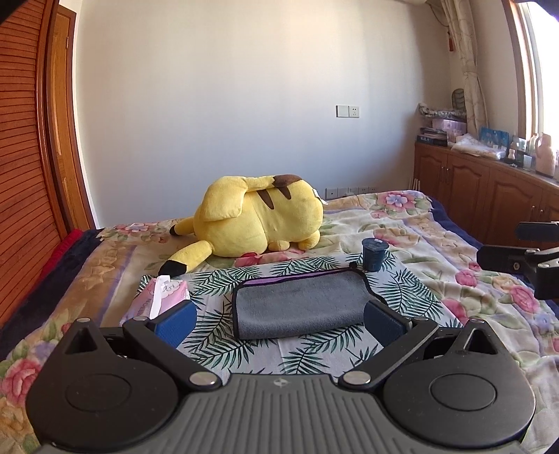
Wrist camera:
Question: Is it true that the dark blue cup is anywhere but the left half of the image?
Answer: yes

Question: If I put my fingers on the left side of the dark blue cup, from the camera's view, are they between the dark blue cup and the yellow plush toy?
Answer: yes

